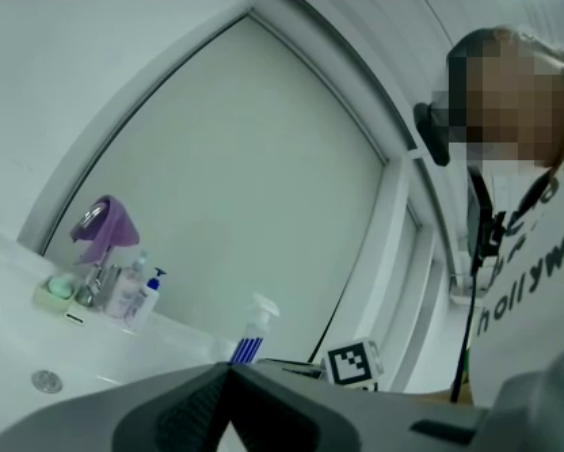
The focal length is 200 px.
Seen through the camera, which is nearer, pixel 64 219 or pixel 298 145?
pixel 64 219

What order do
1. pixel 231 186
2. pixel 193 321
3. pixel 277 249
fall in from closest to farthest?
pixel 193 321 < pixel 231 186 < pixel 277 249

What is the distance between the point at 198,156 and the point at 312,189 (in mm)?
662

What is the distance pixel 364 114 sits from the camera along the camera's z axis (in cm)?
158.9

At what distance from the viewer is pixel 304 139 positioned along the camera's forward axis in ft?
3.975

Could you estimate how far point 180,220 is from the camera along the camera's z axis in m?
0.744

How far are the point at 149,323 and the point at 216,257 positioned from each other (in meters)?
0.408

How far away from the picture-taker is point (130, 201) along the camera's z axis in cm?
62.8

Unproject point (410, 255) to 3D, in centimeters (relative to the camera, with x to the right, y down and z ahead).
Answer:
(141.8, 28.0, 217.3)

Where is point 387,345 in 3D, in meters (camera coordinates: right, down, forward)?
(1.098, 1.118, 1.795)

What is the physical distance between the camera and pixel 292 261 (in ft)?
3.589

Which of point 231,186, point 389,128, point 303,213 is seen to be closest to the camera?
point 231,186

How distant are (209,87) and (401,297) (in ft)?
7.825

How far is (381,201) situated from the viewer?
1660 millimetres

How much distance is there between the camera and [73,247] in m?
0.480

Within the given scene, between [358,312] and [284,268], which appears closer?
[284,268]

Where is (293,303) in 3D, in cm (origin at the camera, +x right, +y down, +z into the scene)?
(7.5, 42.3, 109.6)

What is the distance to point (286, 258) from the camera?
1.072 m

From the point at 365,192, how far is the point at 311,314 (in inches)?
39.25

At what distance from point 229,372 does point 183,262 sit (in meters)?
0.747

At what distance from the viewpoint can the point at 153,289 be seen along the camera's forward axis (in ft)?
1.445

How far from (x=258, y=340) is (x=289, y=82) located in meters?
1.389

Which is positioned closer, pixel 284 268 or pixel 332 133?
pixel 284 268
